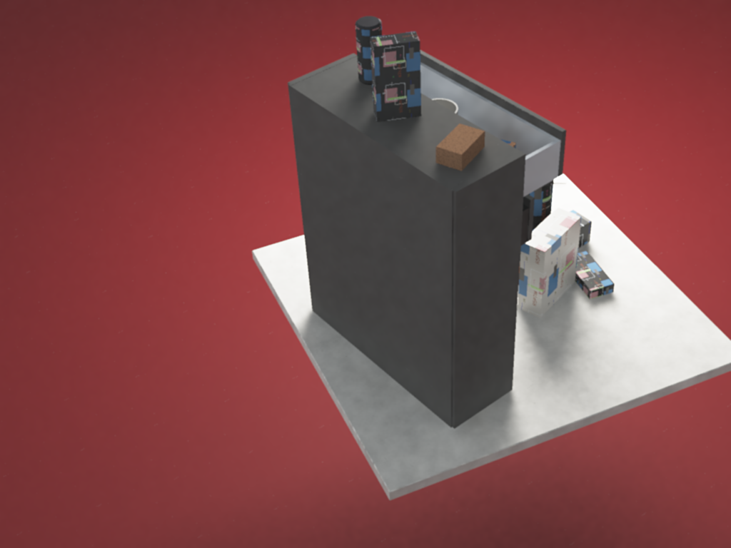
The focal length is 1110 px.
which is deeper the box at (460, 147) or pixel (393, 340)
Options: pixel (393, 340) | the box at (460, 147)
pixel (393, 340)
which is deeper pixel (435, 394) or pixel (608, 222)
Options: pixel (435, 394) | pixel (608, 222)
pixel (608, 222)
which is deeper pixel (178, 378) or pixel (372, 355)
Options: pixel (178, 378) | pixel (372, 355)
pixel (178, 378)
